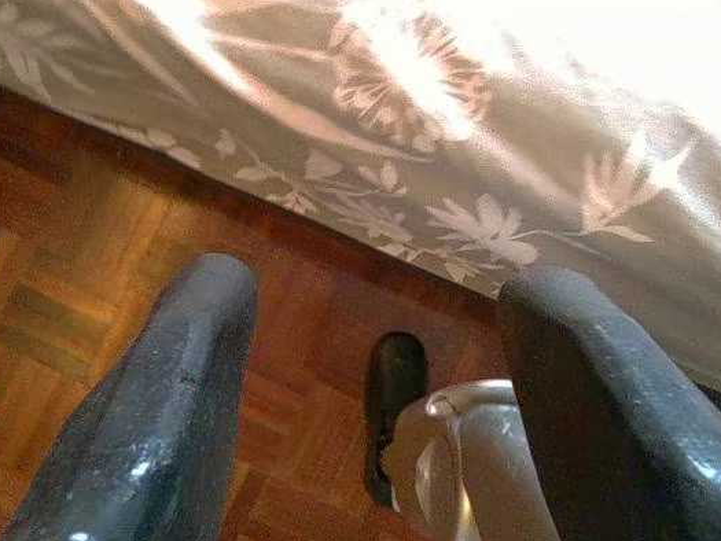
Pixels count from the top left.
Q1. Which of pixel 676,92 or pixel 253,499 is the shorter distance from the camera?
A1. Going with pixel 676,92.

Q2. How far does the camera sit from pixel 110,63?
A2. It's roughly 13.0 in from the lens.

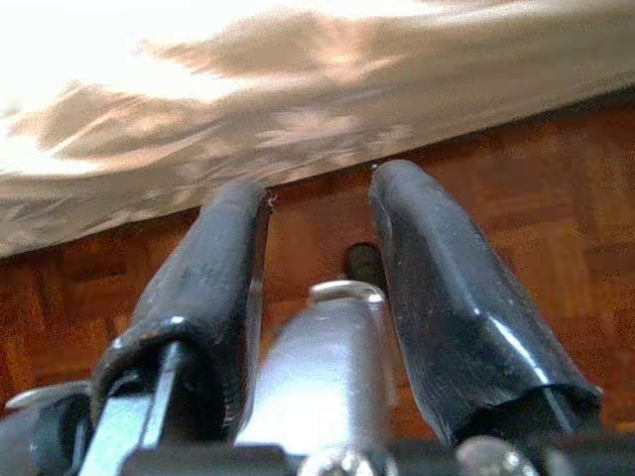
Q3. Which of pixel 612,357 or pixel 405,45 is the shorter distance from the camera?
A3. Going with pixel 405,45.

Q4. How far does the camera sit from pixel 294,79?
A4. It's roughly 10.8 in from the lens.

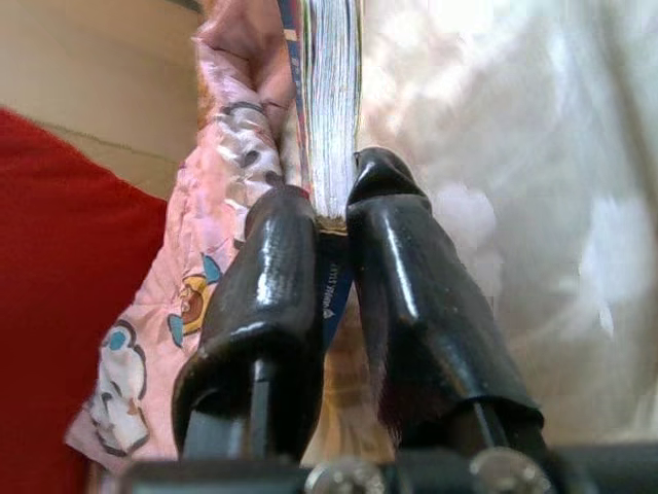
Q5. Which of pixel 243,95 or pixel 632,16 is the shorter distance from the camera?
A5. Going with pixel 632,16.

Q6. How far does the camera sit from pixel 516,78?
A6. It's roughly 6.8 in from the lens.

